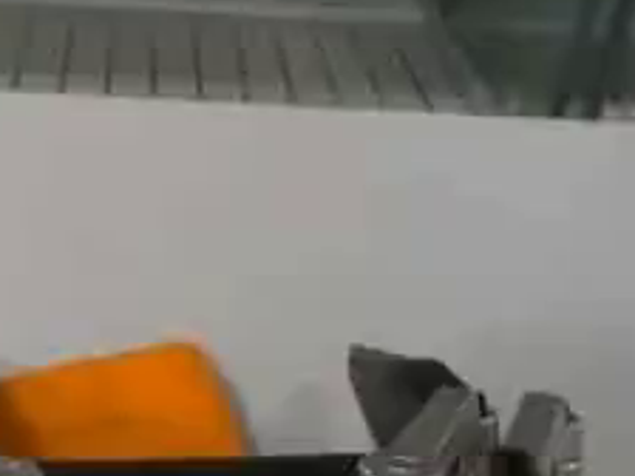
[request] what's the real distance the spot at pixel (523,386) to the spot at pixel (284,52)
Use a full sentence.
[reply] The direct distance between the spot at pixel (523,386) and the spot at pixel (284,52) works out to 111.7 centimeters.
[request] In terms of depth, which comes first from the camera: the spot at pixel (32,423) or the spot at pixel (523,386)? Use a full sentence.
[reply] From the camera's viewpoint, the closer of the spot at pixel (32,423) and the spot at pixel (523,386) is the spot at pixel (32,423).
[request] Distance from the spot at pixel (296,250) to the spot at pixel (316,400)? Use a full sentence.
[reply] The spot at pixel (316,400) and the spot at pixel (296,250) are 5.7 centimeters apart.
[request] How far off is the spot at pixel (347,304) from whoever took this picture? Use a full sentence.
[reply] The z-distance from the camera to the spot at pixel (347,304) is 26.1 centimeters.
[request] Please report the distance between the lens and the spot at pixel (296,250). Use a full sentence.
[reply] From the viewpoint of this photo, the spot at pixel (296,250) is 27.6 centimeters away.
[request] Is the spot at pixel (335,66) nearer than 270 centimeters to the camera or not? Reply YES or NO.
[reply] YES
